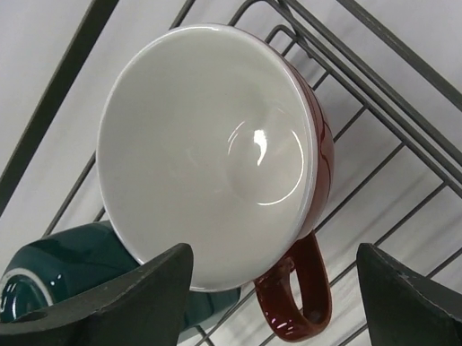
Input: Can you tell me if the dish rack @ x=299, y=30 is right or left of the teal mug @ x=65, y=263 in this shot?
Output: Right.
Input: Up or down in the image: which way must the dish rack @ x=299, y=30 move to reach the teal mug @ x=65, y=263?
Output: Down.
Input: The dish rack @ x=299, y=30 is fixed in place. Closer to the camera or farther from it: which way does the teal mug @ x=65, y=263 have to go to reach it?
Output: Farther.
